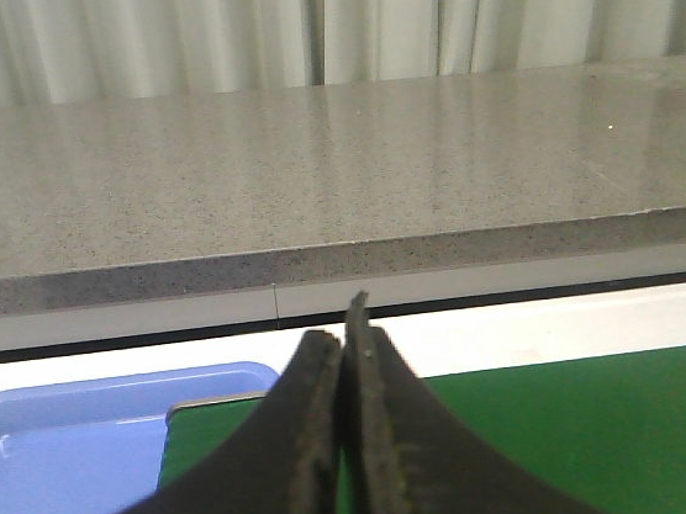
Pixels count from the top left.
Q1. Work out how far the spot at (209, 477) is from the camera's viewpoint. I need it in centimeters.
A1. about 6 cm

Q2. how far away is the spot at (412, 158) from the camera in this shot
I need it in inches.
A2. about 30 in

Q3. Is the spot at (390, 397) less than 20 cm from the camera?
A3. yes

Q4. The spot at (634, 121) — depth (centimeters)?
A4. about 85 cm

